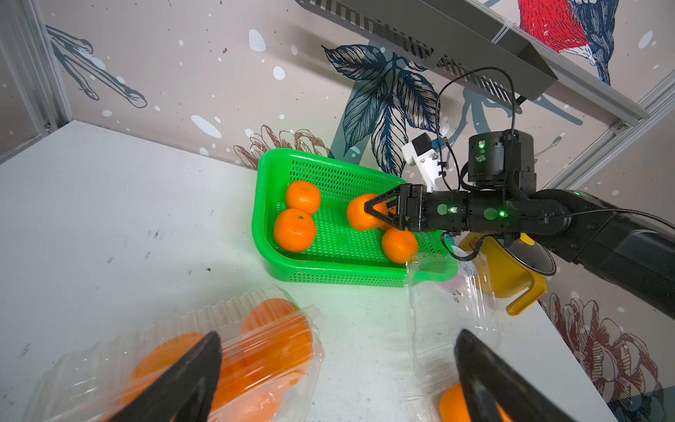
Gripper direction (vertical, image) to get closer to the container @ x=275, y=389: down.
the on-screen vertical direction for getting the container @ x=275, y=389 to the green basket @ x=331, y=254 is up
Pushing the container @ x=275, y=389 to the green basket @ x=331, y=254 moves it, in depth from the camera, farther
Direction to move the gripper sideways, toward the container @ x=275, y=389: left.
